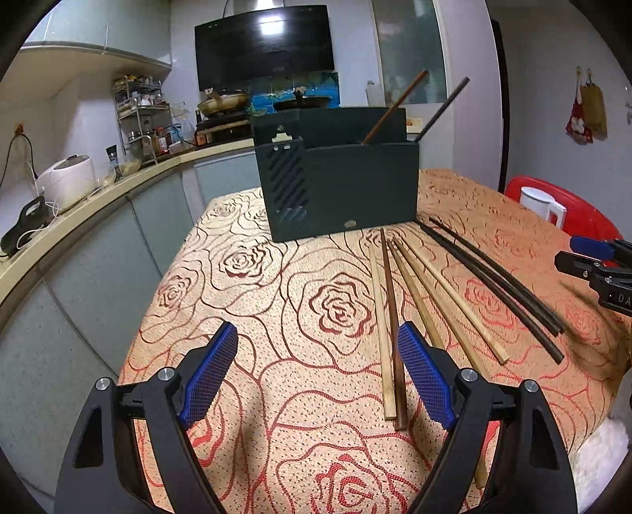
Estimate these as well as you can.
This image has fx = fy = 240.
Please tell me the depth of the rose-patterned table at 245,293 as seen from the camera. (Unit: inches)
Roughly 9.1 inches from the viewpoint.

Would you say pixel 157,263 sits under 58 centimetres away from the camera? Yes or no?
No

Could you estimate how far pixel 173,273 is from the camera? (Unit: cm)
27.8 centimetres or so.

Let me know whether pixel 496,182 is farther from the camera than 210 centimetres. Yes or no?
No

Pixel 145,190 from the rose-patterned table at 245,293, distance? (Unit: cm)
78.3 centimetres

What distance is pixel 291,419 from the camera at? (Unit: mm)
Somewhere near 126 millimetres.

